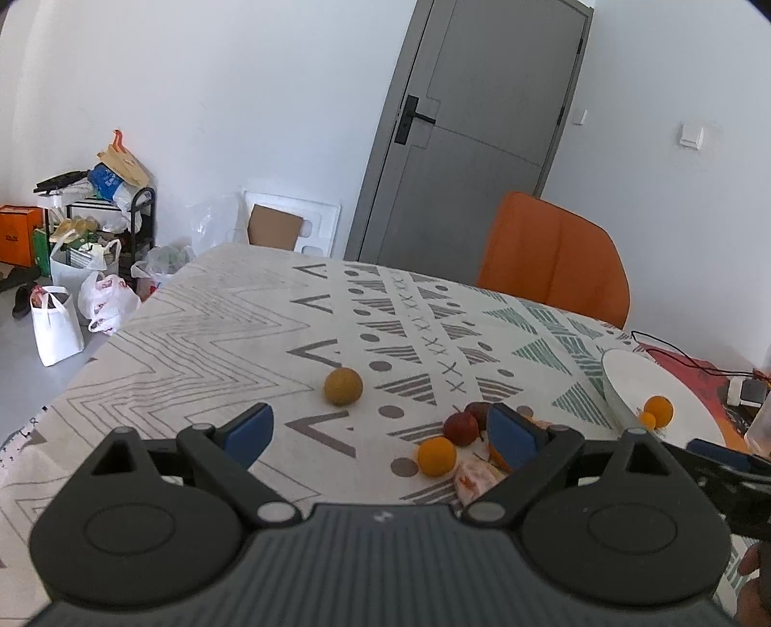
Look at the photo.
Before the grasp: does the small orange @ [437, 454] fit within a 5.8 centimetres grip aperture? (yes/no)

yes

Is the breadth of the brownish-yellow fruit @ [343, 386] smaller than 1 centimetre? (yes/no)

no

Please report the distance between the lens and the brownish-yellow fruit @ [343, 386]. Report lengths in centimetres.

23.9

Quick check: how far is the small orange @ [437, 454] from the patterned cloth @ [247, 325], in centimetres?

19.0

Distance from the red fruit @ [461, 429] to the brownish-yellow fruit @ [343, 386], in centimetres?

8.5

